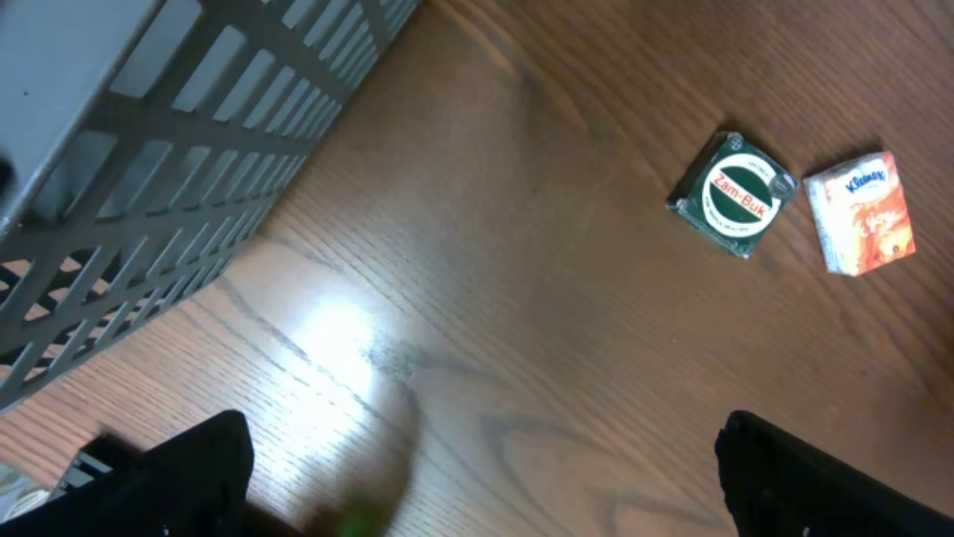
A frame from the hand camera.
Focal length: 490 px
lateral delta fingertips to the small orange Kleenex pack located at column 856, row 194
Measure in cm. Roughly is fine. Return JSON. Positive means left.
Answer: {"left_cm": -25}
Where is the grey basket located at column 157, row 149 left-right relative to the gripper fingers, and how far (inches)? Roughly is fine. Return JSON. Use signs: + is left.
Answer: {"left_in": 4}
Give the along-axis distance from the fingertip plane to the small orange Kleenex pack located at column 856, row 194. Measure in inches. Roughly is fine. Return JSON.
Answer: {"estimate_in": 9}
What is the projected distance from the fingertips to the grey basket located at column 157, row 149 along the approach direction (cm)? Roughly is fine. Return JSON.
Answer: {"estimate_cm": 7}
